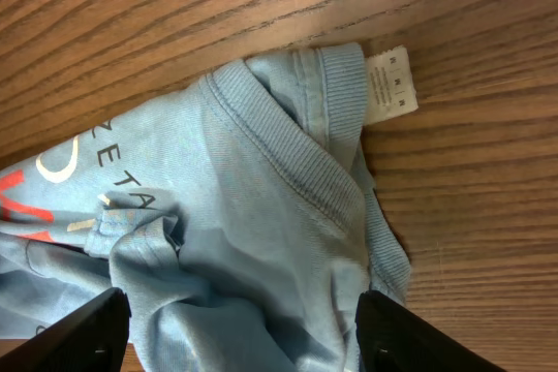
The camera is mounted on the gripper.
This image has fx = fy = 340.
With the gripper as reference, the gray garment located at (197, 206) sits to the left.
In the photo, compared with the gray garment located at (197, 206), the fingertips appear lower.
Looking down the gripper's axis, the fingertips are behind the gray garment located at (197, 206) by 3 in.
